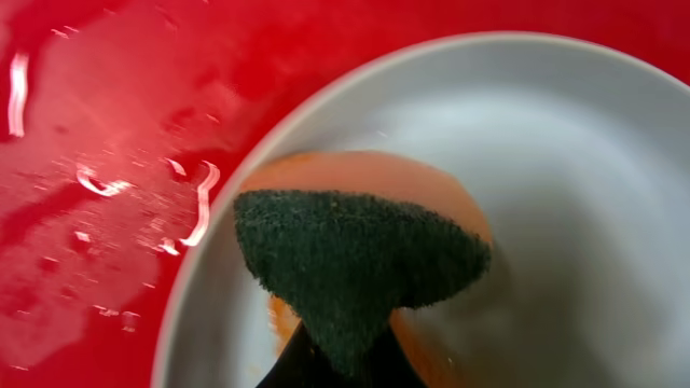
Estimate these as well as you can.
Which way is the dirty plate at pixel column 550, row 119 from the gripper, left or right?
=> right
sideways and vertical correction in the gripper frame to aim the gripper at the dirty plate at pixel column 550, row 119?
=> Right 6.4 centimetres, up 4.6 centimetres
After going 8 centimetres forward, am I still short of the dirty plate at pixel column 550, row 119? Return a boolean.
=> False
